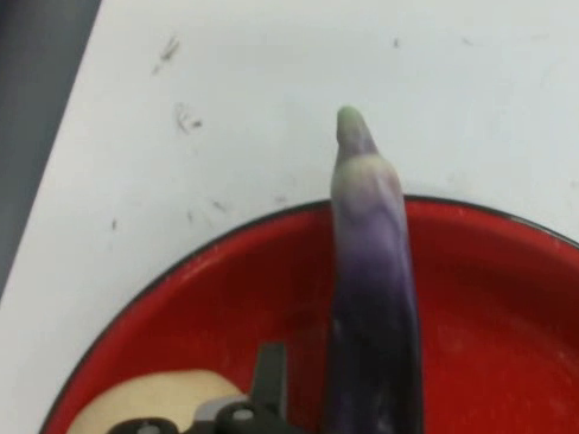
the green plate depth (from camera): not in view
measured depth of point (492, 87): 11.8 in
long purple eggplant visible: yes
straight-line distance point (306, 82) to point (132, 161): 3.3 in
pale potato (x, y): (108, 416)
